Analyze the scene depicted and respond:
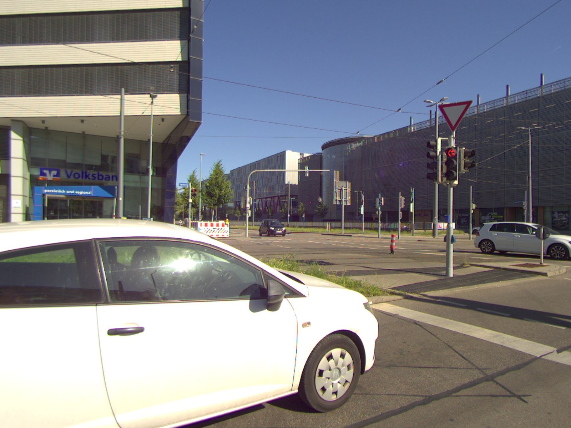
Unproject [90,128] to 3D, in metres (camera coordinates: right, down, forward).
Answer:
(-16.38, -6.92, 29.26)

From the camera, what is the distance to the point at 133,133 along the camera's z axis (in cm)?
3100

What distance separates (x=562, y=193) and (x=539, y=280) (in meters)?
59.2

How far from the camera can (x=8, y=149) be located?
26.2 meters

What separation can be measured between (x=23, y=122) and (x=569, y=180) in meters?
69.2

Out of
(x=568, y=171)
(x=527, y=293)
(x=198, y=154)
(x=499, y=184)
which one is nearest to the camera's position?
(x=527, y=293)

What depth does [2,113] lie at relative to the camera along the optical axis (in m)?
25.5

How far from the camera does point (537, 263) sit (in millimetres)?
10718

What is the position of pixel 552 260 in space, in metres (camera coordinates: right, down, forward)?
(9.28, 1.57, 12.35)

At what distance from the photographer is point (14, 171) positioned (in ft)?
87.2

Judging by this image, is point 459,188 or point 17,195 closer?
point 17,195

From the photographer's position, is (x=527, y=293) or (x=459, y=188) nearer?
(x=527, y=293)

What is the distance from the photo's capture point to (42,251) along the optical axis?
1962mm

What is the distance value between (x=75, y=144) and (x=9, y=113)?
17.7ft

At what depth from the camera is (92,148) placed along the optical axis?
31.0m

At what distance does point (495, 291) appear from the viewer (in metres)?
7.09

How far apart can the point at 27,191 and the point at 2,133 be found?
15.5 feet

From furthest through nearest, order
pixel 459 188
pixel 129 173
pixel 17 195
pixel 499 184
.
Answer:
1. pixel 459 188
2. pixel 499 184
3. pixel 129 173
4. pixel 17 195

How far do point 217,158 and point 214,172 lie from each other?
1.50 meters

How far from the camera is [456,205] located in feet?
233

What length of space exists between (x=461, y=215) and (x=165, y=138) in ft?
196

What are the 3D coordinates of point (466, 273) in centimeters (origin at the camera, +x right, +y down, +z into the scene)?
(460, 147, 902)

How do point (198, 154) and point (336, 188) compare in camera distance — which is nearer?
point (336, 188)
